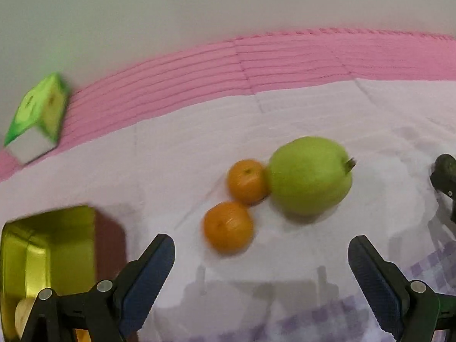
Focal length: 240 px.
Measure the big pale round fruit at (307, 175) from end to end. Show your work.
Physical span ~ 6.5 cm
Endpoints: (272, 195), (347, 154)
Span in the image = sqrt((347 - 272)**2 + (195 - 154)**2) = 85 px
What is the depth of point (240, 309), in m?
0.16
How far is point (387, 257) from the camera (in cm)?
17.8
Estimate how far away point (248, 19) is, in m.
0.32
